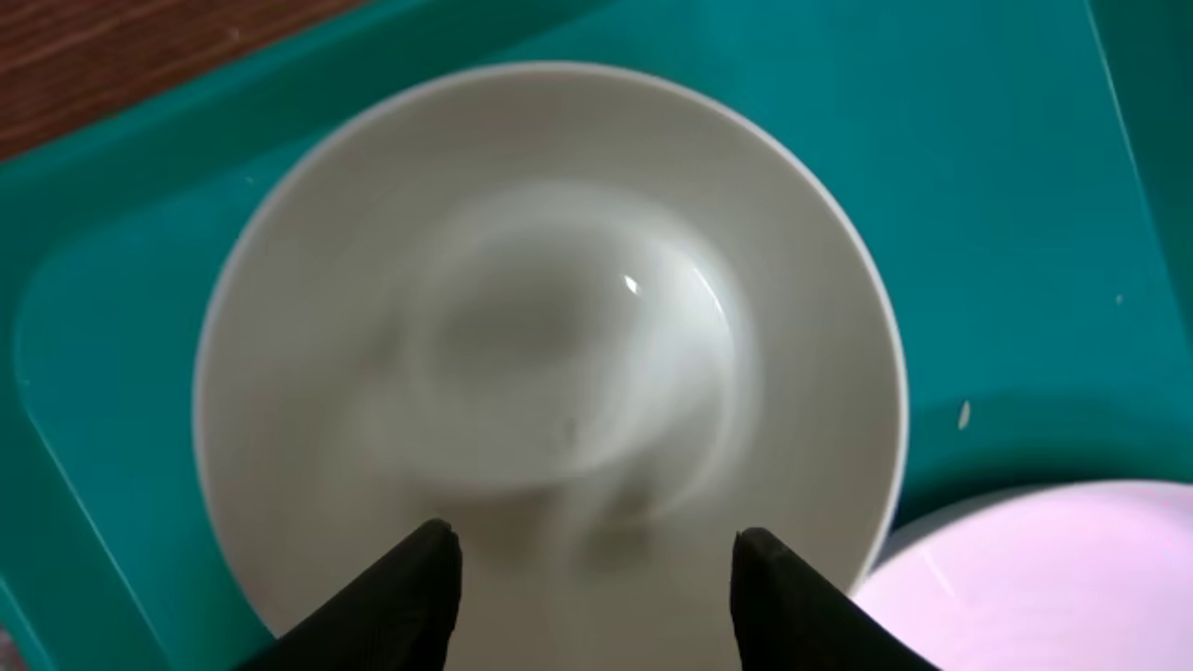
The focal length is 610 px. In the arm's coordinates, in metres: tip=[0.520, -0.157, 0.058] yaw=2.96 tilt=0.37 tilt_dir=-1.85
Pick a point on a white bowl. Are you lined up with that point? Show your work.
White bowl: at (548, 345)
Going straight down, the gripper lands at: (588, 455)
Gap right in the picture: about -0.009 m
Gap up in the picture: about 0.027 m
Picture right, in the arm's axes = (cos(yaw), sin(yaw)) = (cos(2.96), sin(2.96)) = (-0.984, 0.181)
Picture up, in the arm's axes = (-sin(yaw), cos(yaw)) = (-0.181, -0.984)
Move = gap right * picture right + gap up * picture up = -0.009 * (-0.984, 0.181) + 0.027 * (-0.181, -0.984) = (0.004, -0.028) m
Goal = tip + move = (0.520, -0.157) + (0.004, -0.028) = (0.524, -0.185) m
Length of the move = sqrt(0.004^2 + (-0.028)^2) = 0.028 m
Lined up (within 0.02 m)? 0.028 >= 0.02, so no
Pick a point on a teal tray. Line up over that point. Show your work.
Teal tray: at (938, 101)
Going straight down, the gripper lands at: (588, 455)
Gap right in the picture: about 0.084 m
Gap up in the picture: about 0.087 m
Picture right, in the arm's axes = (cos(yaw), sin(yaw)) = (cos(2.96), sin(2.96)) = (-0.984, 0.181)
Picture up, in the arm's axes = (-sin(yaw), cos(yaw)) = (-0.181, -0.984)
Move = gap right * picture right + gap up * picture up = 0.084 * (-0.984, 0.181) + 0.087 * (-0.181, -0.984) = (-0.098, -0.070) m
Goal = tip + move = (0.520, -0.157) + (-0.098, -0.070) = (0.422, -0.227) m
Length of the move = sqrt((-0.098)^2 + (-0.070)^2) = 0.120 m
Lined up before the move (within 0.02 m)? 0.120 >= 0.02, so no
